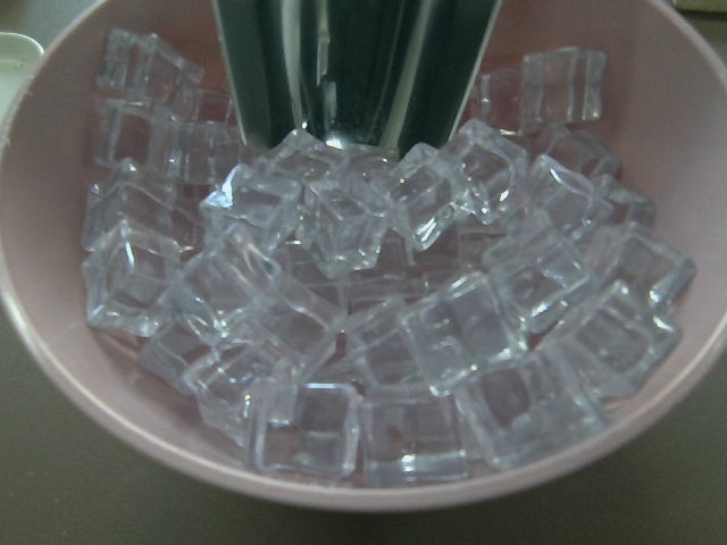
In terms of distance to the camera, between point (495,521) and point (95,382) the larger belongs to point (495,521).
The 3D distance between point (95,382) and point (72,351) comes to 0.5 inches.
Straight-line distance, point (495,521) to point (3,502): 8.1 inches.
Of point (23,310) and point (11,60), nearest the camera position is point (23,310).
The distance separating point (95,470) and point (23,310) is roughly 4.8 inches.
